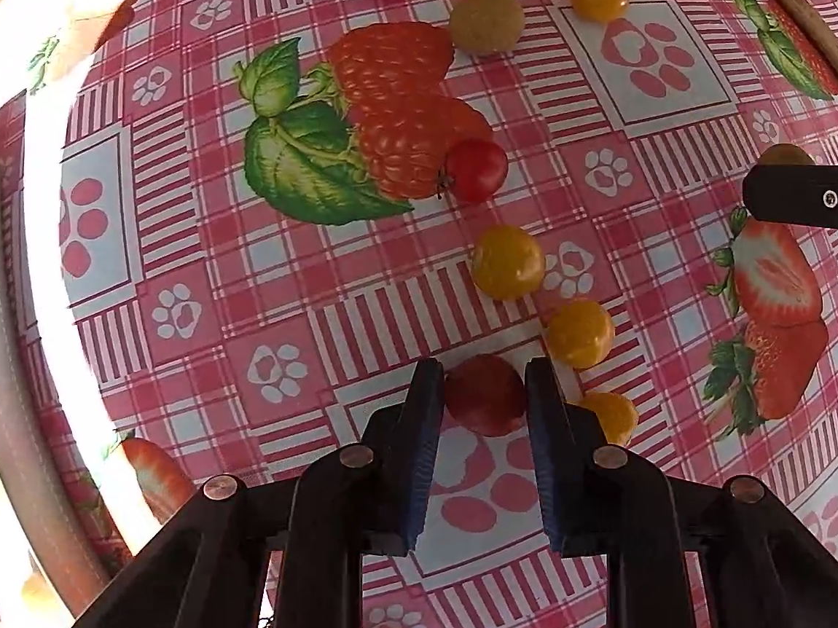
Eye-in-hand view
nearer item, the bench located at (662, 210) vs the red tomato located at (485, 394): red tomato
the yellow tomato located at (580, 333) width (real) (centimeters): 2
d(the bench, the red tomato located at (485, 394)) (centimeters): 9
